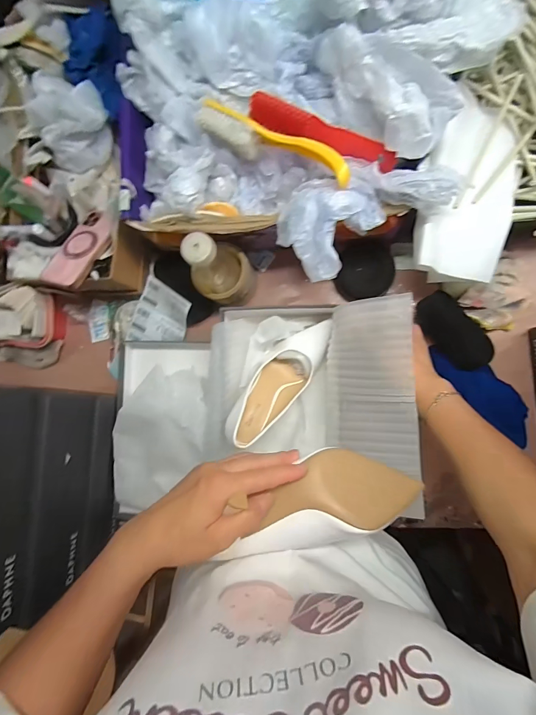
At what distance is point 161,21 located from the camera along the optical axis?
1.367 feet

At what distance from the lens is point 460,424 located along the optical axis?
39.0cm

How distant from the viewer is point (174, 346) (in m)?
0.65

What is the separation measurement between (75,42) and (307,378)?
60.8 centimetres

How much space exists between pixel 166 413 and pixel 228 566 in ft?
0.76

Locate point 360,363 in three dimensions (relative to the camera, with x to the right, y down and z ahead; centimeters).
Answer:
(12.5, 0.8, 46.0)

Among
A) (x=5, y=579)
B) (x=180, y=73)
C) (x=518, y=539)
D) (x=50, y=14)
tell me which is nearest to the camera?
(x=518, y=539)

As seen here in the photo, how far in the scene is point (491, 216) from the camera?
0.44m

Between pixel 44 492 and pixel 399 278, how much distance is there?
0.60m

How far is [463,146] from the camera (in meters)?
0.43

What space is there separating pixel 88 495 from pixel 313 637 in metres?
0.43

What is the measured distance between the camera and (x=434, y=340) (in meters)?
0.52

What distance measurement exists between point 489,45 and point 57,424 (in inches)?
26.33

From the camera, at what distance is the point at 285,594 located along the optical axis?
0.28m

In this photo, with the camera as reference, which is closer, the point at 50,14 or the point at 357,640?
the point at 357,640

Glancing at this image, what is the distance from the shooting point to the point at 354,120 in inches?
16.96

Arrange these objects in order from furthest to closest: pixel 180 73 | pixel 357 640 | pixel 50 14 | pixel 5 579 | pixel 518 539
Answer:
pixel 50 14 → pixel 180 73 → pixel 5 579 → pixel 518 539 → pixel 357 640

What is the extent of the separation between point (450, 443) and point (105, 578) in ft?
1.19

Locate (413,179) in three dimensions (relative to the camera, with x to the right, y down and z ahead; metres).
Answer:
(0.164, -0.201, 0.384)

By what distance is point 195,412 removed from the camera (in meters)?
0.50

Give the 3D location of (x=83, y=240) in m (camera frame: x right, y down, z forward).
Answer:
(-0.286, -0.182, 0.529)

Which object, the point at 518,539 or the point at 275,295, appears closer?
the point at 518,539
